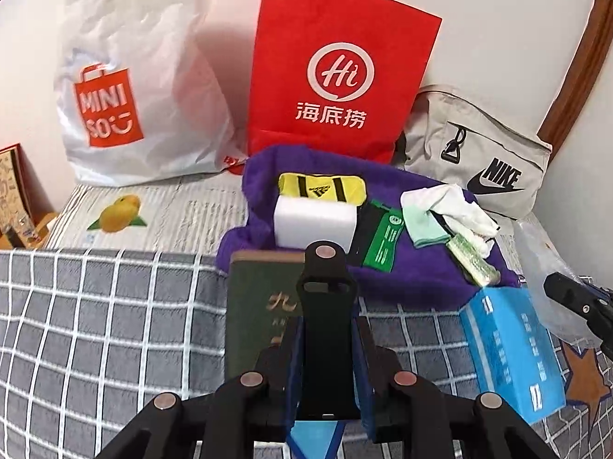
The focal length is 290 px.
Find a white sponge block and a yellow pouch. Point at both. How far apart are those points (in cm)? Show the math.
White sponge block: pixel (315, 220), depth ≈ 27.6 cm
Yellow pouch: pixel (322, 186), depth ≈ 35.6 cm
Gap across the image ≈ 5.4 cm
Depth gap = 35.6 − 27.6 = 8.0 cm
Distance = √(gap across the image² + depth gap²) = √(5.4² + 8.0²) = 9.7 cm
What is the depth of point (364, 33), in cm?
26.9
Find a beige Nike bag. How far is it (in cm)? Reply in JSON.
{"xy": [475, 163], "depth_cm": 40.7}
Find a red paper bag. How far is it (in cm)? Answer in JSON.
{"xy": [340, 79], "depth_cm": 31.9}
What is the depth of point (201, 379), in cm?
20.1
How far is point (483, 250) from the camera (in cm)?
34.4
